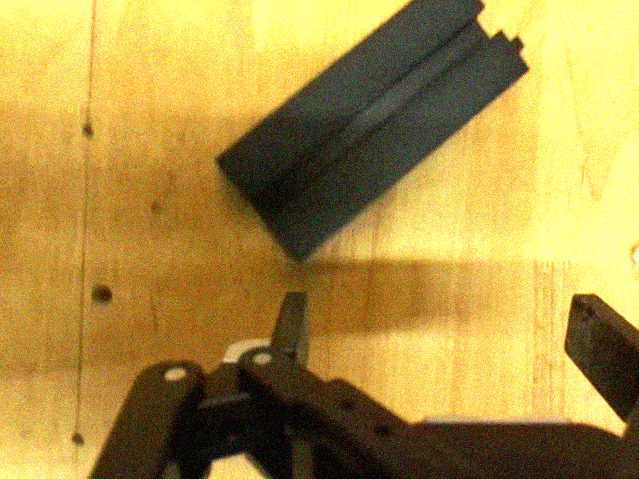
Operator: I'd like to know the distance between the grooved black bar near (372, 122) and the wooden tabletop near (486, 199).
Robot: 75 mm
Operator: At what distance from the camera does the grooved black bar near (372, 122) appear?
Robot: 242 mm
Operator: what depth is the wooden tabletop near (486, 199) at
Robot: 259 mm
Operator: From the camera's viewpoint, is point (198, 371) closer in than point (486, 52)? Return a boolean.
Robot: true
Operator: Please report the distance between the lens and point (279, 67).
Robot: 249 mm
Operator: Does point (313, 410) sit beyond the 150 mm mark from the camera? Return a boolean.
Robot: false
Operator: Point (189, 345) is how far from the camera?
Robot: 250 mm
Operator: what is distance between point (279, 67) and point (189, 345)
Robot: 148 mm
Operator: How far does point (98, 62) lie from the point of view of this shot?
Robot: 243 mm
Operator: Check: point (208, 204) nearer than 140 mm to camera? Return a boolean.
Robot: false
